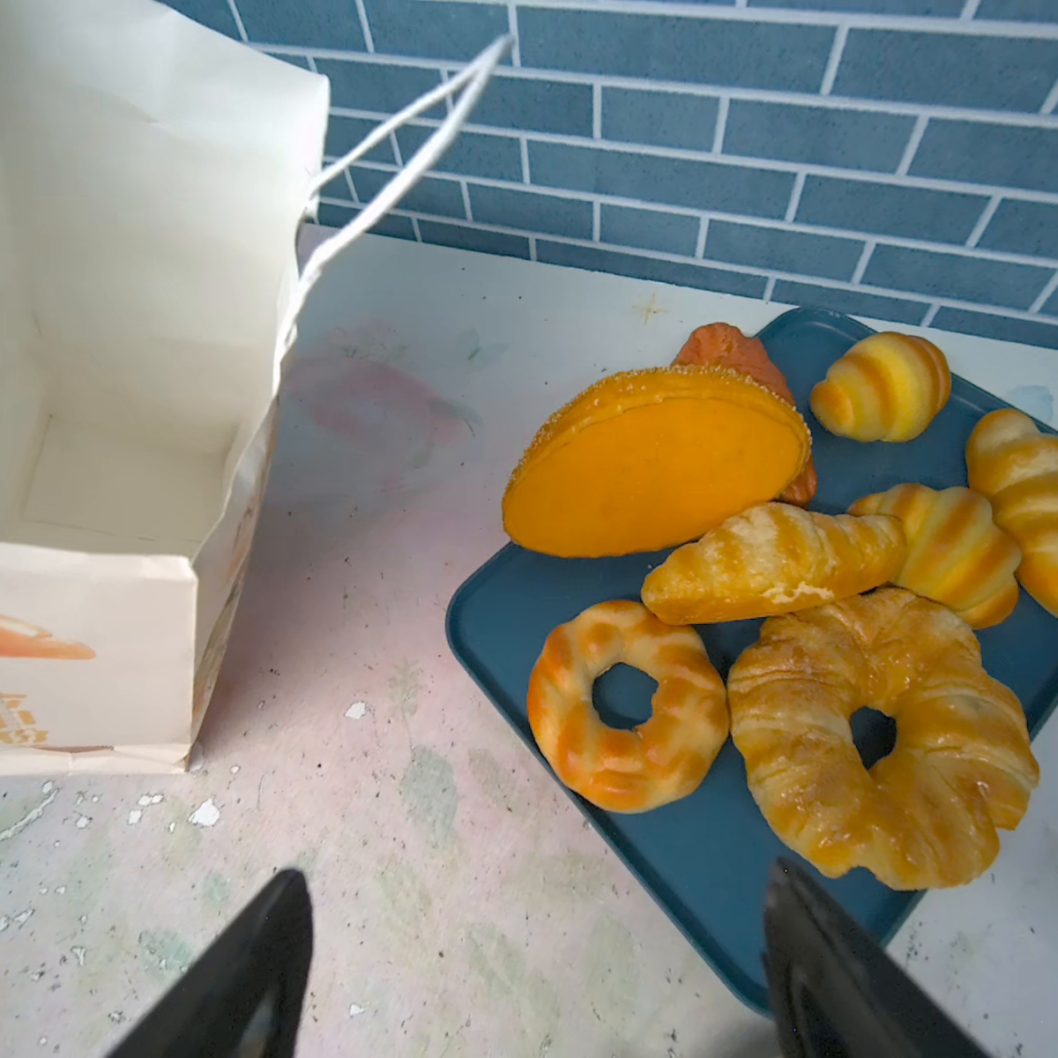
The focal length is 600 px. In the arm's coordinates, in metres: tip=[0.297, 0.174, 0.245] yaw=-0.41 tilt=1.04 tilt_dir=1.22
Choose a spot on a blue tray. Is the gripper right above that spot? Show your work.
Blue tray: pixel (700, 880)
Going straight down, the gripper lands at: (571, 939)
Error right in the picture: about 0.065 m
Error up in the picture: about 0.023 m
Picture right, in the arm's axes = (cos(yaw), sin(yaw)) = (cos(-0.41), sin(-0.41)) = (0.917, -0.399)
Picture up, in the arm's axes = (-sin(yaw), cos(yaw)) = (0.399, 0.917)
Move = error right * picture right + error up * picture up = 0.065 * (0.917, -0.399) + 0.023 * (0.399, 0.917) = (0.069, -0.005) m
Target = tip + move = (0.297, 0.174) + (0.069, -0.005) = (0.366, 0.169) m
Distance to move = sqrt(0.069^2 + (-0.005)^2) = 0.069 m
Lined up (within 0.02 m)? 0.069 >= 0.02, so no
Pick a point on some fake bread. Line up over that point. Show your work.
Fake bread: pixel (775, 558)
Going straight down, the gripper lands at: (571, 939)
Error right in the picture: about 0.114 m
Error up in the picture: about 0.151 m
Picture right, in the arm's axes = (cos(yaw), sin(yaw)) = (cos(-0.41), sin(-0.41)) = (0.917, -0.399)
Picture up, in the arm's axes = (-sin(yaw), cos(yaw)) = (0.399, 0.917)
Move = error right * picture right + error up * picture up = 0.114 * (0.917, -0.399) + 0.151 * (0.399, 0.917) = (0.165, 0.093) m
Target = tip + move = (0.297, 0.174) + (0.165, 0.093) = (0.462, 0.267) m
Distance to move = sqrt(0.165^2 + 0.093^2) = 0.189 m
Lined up before the move (within 0.02 m)? 0.189 >= 0.02, so no
